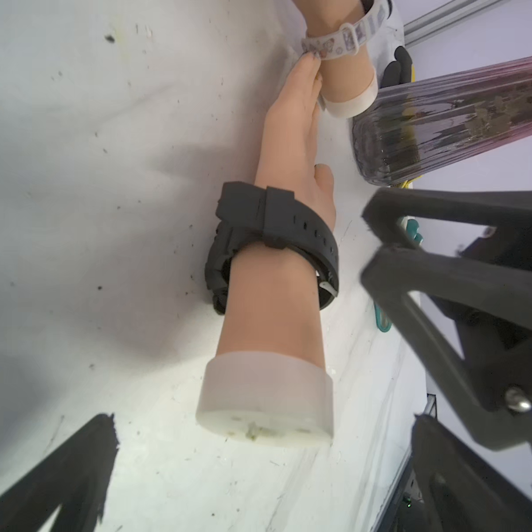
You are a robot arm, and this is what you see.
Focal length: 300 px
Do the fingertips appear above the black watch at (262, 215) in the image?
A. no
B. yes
A. no
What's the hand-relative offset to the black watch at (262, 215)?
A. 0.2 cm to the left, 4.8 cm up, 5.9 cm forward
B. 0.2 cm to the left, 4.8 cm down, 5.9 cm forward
A. 0.2 cm to the left, 4.8 cm up, 5.9 cm forward
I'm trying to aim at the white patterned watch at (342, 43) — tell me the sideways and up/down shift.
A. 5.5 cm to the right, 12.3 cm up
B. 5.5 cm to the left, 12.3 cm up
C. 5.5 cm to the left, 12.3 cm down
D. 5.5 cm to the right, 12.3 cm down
A. 5.5 cm to the right, 12.3 cm up
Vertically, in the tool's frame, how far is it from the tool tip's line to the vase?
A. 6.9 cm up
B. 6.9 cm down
A. 6.9 cm up
